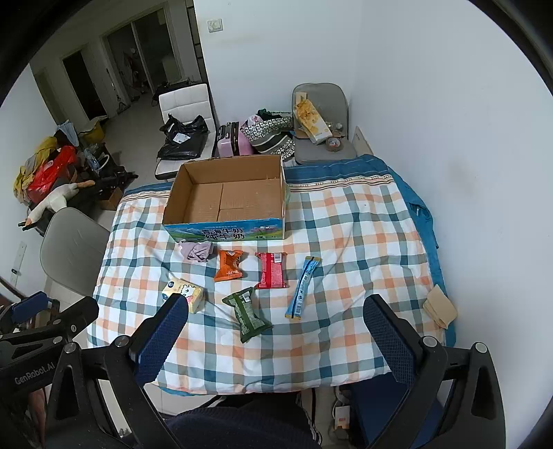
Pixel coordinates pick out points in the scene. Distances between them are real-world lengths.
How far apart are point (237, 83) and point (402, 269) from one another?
1457 millimetres

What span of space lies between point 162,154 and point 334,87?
1.30m

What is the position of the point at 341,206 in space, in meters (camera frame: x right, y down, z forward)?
(0.212, -0.086, 0.649)

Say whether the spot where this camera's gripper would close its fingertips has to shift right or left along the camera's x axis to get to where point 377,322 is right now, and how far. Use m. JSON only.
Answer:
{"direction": "right", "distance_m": 0.052}

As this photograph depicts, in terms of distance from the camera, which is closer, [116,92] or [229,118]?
[229,118]

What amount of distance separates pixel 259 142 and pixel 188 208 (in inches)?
31.00

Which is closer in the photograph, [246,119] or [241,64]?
[241,64]

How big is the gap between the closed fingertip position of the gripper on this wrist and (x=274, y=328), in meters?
0.41

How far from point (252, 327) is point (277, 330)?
0.06m

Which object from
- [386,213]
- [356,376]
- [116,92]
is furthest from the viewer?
[116,92]

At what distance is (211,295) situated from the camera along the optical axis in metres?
0.54

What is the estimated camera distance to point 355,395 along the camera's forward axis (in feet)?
1.69

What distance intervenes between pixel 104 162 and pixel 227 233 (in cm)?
228.1

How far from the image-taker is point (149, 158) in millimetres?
2102

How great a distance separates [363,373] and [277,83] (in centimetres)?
159.4

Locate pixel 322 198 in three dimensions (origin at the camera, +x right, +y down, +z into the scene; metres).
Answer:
(0.156, -0.114, 0.677)

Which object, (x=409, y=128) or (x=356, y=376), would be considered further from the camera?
(x=409, y=128)

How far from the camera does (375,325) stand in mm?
95

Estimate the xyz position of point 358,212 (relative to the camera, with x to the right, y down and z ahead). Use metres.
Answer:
(0.262, -0.067, 0.631)

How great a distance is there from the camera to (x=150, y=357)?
0.07 m

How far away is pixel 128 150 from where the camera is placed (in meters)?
2.27

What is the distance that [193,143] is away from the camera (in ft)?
4.36

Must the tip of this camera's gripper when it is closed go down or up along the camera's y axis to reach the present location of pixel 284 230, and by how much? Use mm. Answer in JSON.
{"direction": "up", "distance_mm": 47}

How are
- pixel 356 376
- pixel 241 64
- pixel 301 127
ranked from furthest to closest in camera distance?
pixel 301 127 > pixel 241 64 > pixel 356 376

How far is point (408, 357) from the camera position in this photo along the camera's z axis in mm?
63

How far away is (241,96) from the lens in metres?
1.28

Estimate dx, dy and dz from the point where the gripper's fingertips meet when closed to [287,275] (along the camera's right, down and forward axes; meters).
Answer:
(0.032, 0.075, 0.432)
